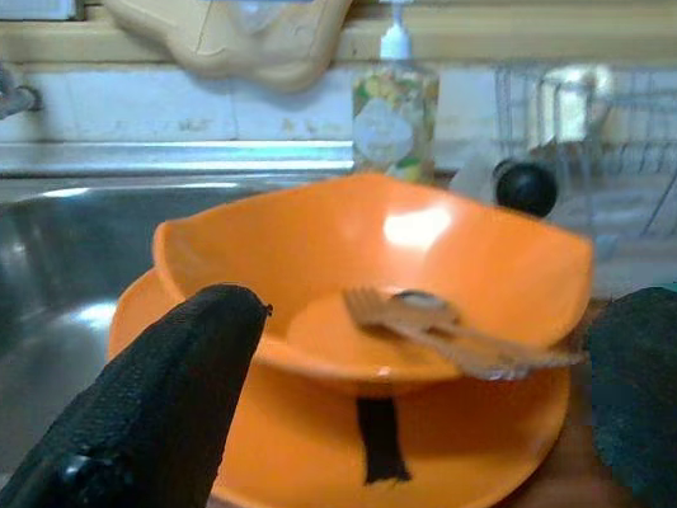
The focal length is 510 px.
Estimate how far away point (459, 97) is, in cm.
57.8
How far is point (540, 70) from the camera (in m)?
0.563
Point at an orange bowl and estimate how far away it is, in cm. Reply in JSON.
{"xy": [302, 244], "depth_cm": 30.5}
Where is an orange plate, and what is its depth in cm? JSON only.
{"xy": [285, 460], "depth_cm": 19.5}
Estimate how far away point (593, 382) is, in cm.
9.2
